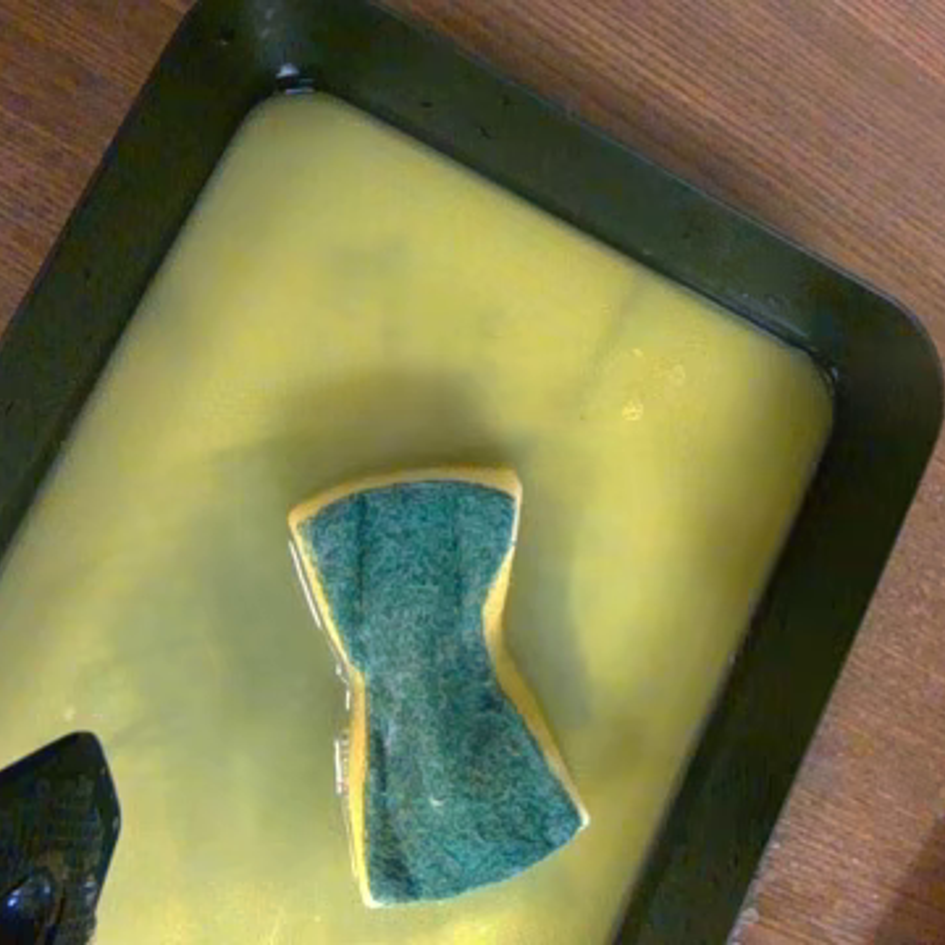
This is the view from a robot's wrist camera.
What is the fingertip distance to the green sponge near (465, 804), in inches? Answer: approx. 3.9in
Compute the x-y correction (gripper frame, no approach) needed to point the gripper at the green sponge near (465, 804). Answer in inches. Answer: 0.6in left; 2.9in down
